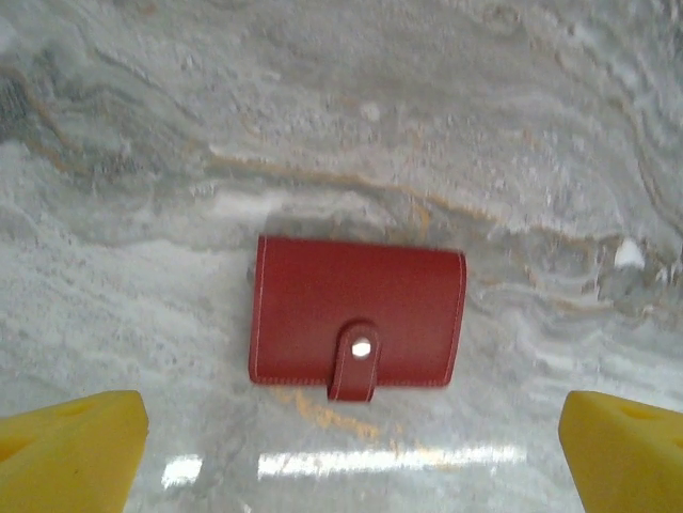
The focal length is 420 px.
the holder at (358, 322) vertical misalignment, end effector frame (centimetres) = down 5
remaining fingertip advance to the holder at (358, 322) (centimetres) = 10
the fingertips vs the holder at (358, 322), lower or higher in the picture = lower
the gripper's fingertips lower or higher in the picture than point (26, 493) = higher
